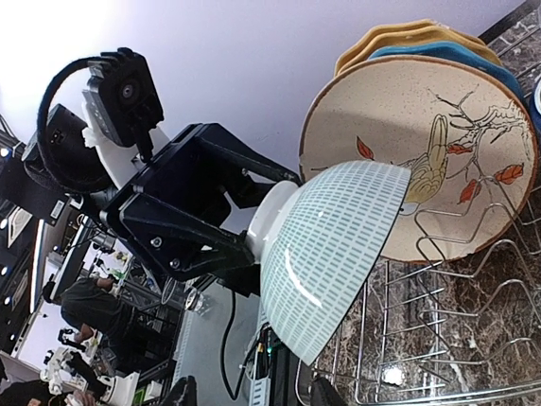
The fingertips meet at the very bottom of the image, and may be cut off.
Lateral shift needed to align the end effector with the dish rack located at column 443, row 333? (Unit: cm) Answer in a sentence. The left/right displacement of the dish rack located at column 443, row 333 relative to the tool tip is 18.1cm right.
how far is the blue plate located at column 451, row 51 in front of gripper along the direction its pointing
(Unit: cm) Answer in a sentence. The blue plate located at column 451, row 51 lies ahead of the gripper tips, along the gripper axis, by 14.4cm.
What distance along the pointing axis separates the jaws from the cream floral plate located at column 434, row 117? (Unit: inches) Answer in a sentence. The forward distance from the fingertips along the gripper's axis to the cream floral plate located at column 434, row 117 is 6.2in.
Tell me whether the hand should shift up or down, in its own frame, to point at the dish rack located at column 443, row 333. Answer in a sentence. For pointing at the dish rack located at column 443, row 333, the required vertical shift in the end effector's frame is down.
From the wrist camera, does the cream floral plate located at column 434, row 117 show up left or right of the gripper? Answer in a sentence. Relative to my fingers, the cream floral plate located at column 434, row 117 is on my right.
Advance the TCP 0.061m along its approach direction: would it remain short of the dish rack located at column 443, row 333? Yes
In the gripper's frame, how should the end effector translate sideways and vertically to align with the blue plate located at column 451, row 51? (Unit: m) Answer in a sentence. Aligning the claw with the blue plate located at column 451, row 51 in the tool frame takes 0.136m right and 0.123m up.
